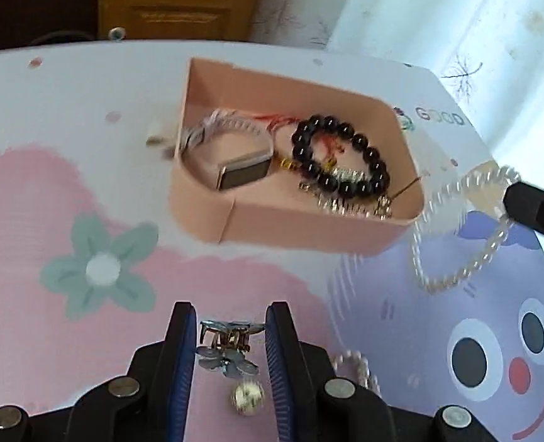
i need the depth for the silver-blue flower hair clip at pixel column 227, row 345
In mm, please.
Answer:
It's roughly 127 millimetres from the lens.
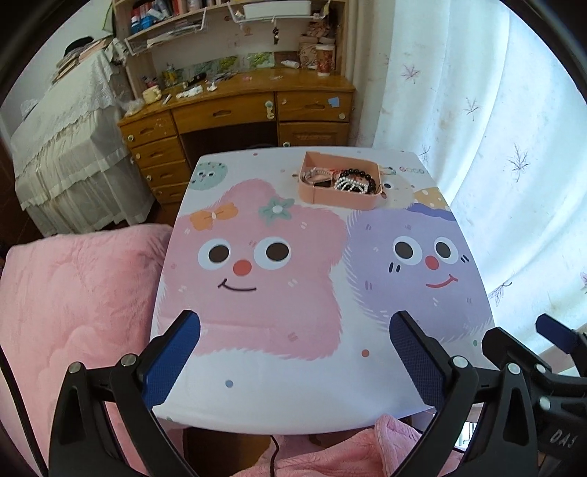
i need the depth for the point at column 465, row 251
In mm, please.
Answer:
It's roughly 401 millimetres from the lens.
